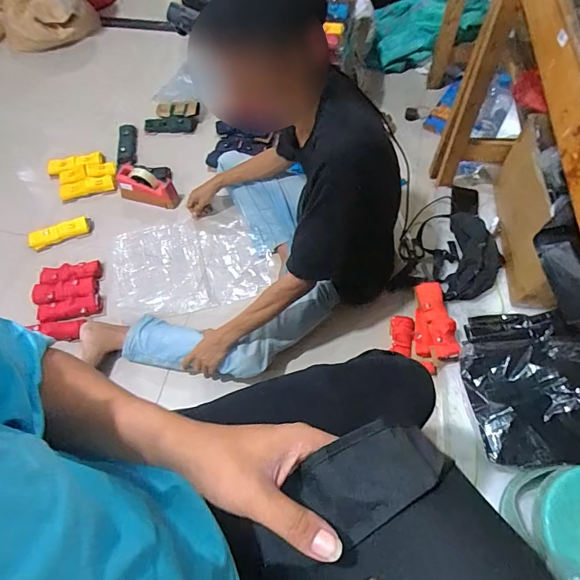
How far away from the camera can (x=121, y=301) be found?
47.34 inches

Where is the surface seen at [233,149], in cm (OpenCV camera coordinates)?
(-19.2, -47.8, 140.8)

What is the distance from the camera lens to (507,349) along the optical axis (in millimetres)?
963

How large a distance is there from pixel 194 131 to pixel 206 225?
39.2 cm

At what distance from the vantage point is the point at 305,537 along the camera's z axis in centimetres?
26.3

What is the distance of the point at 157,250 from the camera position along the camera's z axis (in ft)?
4.250

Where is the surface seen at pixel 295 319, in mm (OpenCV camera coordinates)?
(13, 75, 1047)

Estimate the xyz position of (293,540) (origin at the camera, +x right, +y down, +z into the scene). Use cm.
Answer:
(0.2, 16.0, 26.4)

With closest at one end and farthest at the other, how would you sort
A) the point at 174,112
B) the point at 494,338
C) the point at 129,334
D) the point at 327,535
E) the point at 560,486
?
the point at 327,535 → the point at 560,486 → the point at 494,338 → the point at 129,334 → the point at 174,112

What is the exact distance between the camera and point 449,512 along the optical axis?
0.289 m

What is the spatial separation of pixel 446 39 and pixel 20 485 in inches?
65.69

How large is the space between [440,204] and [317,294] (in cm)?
50.4

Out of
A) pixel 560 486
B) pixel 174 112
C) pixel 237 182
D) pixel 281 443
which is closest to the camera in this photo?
pixel 281 443

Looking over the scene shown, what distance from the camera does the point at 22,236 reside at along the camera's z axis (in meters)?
1.308

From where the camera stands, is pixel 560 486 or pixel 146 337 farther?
pixel 146 337

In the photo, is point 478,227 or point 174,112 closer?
point 478,227

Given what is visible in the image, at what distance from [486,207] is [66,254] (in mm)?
1279

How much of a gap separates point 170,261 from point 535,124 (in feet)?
3.511

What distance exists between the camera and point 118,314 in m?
1.181

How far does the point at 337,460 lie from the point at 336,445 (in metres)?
0.011

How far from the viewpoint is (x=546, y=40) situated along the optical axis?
639 mm

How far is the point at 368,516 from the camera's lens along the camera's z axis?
0.930 feet

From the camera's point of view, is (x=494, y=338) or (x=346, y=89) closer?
(x=346, y=89)
